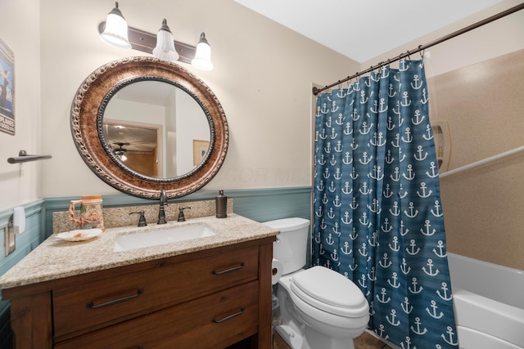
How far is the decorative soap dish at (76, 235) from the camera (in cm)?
91.5
